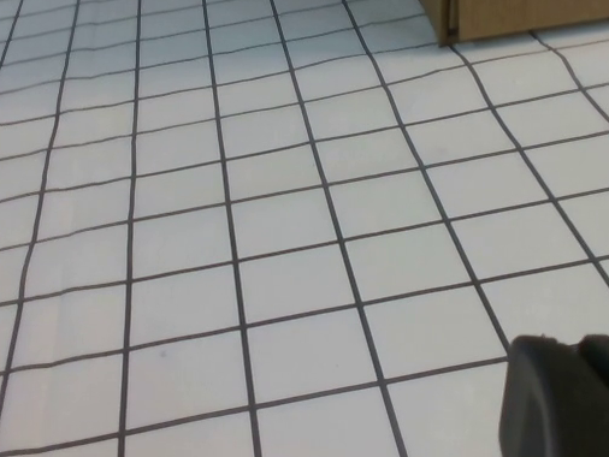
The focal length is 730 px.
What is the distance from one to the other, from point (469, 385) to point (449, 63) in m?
0.223

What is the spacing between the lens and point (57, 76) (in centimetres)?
48.3

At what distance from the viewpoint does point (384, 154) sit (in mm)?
372

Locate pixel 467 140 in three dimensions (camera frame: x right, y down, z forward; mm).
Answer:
(82, -45, 371)

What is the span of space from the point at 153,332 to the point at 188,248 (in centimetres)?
5.0

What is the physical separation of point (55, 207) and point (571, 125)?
264 millimetres

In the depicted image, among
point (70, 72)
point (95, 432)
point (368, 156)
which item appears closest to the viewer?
point (95, 432)

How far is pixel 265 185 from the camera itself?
367 millimetres

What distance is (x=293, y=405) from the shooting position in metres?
0.268

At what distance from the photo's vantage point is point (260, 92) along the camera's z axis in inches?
17.10

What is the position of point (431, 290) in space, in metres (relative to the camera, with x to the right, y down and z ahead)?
(0.052, 0.025, 0.301)

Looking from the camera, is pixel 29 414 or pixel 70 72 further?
pixel 70 72

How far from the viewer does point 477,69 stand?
0.418 metres

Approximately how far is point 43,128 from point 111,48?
93 mm

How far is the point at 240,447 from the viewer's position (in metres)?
0.258

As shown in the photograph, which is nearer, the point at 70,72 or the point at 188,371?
the point at 188,371

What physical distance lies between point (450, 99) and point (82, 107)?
0.725 feet

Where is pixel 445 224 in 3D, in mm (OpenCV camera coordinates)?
(63, -2, 329)

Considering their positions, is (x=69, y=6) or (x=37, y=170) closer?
(x=37, y=170)

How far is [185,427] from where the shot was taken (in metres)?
0.268

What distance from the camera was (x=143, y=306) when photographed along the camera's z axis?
12.45 inches

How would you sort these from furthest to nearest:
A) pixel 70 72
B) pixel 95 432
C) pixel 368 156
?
pixel 70 72 > pixel 368 156 > pixel 95 432

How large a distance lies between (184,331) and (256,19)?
0.275 m
